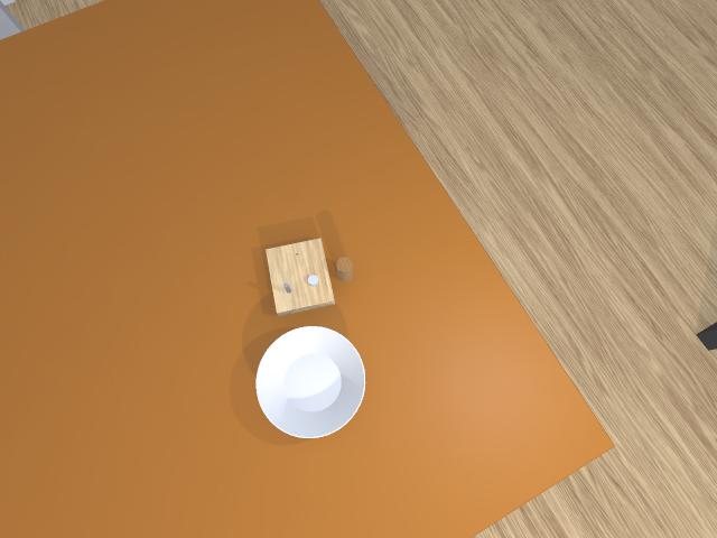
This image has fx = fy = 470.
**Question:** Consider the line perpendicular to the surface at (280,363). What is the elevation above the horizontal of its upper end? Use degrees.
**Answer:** 46 degrees

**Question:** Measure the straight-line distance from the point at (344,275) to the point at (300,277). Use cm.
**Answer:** 7.2 centimeters

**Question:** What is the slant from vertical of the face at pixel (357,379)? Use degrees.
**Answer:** 46 degrees

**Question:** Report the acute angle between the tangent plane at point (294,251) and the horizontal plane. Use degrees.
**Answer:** 1 degree

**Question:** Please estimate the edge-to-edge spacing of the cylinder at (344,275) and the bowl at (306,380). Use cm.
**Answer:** 9.0 centimeters

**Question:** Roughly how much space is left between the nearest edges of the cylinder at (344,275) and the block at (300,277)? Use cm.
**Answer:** 1.4 centimeters

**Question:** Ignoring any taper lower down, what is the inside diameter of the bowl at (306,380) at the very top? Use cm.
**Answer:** 15.9 centimeters

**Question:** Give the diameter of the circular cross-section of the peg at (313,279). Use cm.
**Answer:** 1.6 centimeters

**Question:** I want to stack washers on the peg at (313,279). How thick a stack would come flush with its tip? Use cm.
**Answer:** 0.8 centimeters

